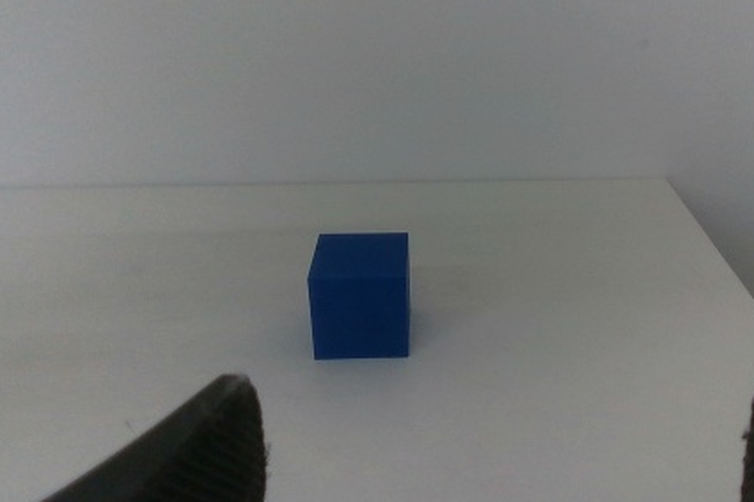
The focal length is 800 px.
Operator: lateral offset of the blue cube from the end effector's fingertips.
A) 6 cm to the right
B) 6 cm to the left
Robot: B
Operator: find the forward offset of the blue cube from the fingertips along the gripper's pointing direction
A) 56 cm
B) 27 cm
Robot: B
